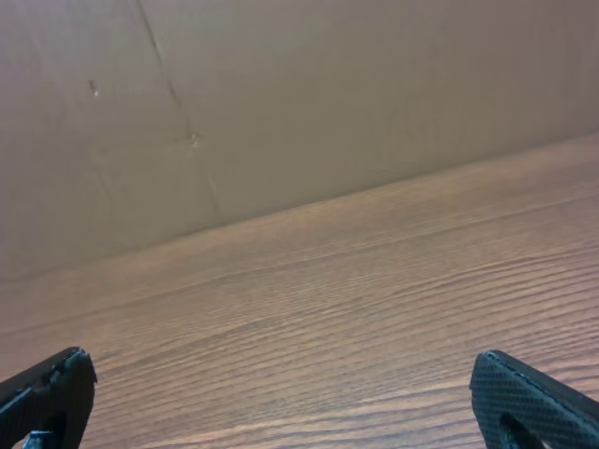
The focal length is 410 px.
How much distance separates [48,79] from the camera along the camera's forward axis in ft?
1.72

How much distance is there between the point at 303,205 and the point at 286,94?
0.572 ft

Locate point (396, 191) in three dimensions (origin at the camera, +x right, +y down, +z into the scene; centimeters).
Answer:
(14.4, -4.9, 61.1)

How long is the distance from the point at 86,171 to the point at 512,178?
606 mm

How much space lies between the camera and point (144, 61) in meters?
0.53

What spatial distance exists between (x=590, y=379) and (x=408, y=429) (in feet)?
0.41

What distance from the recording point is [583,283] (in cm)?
35.5

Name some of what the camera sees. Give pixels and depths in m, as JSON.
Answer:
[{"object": "brown wall", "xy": [260, 101], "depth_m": 0.572}]

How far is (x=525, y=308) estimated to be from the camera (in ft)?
1.13

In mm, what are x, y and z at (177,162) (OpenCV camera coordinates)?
(-182, -93, 599)

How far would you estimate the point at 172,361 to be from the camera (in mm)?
390

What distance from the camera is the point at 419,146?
0.63 m

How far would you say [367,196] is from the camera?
0.62 m

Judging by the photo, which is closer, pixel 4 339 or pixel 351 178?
pixel 4 339

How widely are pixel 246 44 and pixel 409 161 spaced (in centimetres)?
29.9

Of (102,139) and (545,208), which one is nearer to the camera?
(545,208)

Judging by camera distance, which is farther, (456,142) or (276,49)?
(456,142)

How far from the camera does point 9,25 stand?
491 mm
